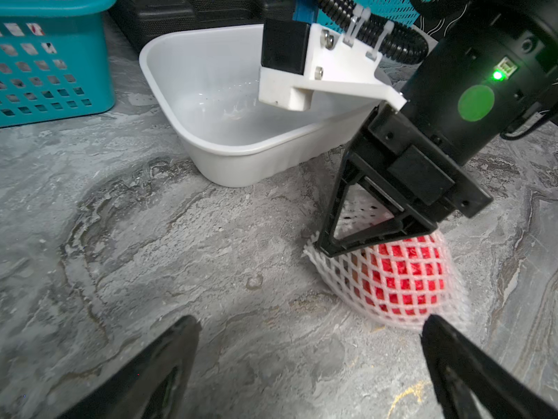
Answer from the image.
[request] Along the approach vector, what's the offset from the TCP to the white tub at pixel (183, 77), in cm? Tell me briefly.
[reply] 21.8 cm or so.
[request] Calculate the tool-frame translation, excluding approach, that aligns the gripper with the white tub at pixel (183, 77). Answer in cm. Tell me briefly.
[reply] Move 13.9 cm left and 8.3 cm up.
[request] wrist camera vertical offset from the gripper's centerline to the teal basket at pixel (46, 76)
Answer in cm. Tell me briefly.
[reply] I'd say 8.5 cm up.
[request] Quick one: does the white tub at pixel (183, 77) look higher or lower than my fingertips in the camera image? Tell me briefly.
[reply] The white tub at pixel (183, 77) is higher in the camera image.
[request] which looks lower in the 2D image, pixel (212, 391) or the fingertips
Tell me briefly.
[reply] Pixel (212, 391) is lower in the 2D image.
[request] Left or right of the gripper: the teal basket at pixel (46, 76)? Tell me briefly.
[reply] Left.
